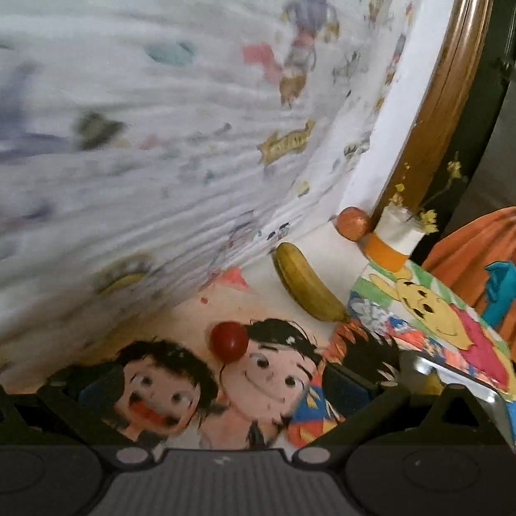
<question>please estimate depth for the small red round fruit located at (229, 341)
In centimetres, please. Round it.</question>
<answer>23 cm</answer>
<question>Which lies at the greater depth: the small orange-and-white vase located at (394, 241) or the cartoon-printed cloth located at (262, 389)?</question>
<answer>The small orange-and-white vase</answer>
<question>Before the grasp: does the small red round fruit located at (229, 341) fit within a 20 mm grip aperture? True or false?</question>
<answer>False</answer>
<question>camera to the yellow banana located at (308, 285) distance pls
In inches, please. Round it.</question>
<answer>12 in</answer>
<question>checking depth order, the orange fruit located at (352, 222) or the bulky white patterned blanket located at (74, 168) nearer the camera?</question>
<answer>The bulky white patterned blanket</answer>
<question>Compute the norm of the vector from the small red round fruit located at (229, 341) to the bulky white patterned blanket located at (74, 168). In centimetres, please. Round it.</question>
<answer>17 cm</answer>
